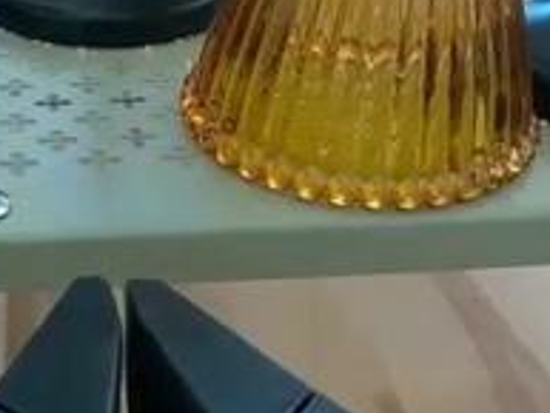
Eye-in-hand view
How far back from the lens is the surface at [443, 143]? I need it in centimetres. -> The camera is 17.2 centimetres from the surface at [443, 143].
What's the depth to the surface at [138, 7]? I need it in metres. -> Approximately 0.216 metres.
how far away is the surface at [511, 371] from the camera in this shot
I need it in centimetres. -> 34.5 centimetres or so.
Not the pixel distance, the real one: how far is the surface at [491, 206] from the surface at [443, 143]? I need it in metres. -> Roughly 0.015 metres.
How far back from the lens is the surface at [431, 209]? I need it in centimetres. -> 17.4 centimetres or so.
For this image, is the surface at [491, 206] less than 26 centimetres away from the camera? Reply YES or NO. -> YES
